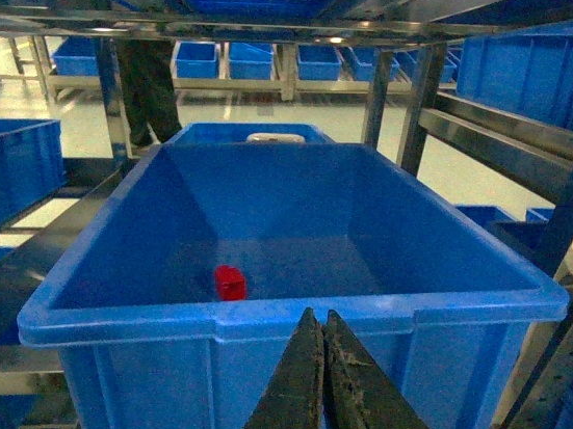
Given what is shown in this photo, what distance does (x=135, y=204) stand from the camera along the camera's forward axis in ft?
1.55

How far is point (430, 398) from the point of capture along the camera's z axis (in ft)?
1.01

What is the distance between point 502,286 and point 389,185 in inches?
10.63

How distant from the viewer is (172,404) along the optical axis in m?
0.27

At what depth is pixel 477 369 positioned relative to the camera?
11.81 inches

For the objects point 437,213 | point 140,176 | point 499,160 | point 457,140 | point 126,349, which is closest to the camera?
point 126,349

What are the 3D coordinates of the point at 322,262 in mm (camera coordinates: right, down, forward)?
(59, 78, 673)

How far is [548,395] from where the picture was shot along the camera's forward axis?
587mm

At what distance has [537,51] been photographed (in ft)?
2.75

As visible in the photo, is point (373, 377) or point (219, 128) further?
point (219, 128)

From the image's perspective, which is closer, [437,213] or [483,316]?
[483,316]

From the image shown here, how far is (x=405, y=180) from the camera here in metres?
0.53

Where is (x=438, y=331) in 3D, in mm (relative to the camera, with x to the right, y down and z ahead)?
(100, 78, 274)

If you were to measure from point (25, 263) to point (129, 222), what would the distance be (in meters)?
0.27

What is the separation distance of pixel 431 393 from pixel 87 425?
244mm

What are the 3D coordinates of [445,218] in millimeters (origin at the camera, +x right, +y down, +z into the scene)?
(161, 5, 425)

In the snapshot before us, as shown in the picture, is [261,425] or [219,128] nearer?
[261,425]

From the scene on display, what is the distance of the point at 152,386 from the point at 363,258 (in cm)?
46.8

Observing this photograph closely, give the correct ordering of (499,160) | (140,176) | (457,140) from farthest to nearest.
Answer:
(457,140)
(499,160)
(140,176)

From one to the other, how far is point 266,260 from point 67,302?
1.376 ft

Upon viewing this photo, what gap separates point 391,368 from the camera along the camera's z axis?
28.4 cm

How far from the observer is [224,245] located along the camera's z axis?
716mm

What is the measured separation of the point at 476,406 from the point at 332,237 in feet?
1.49
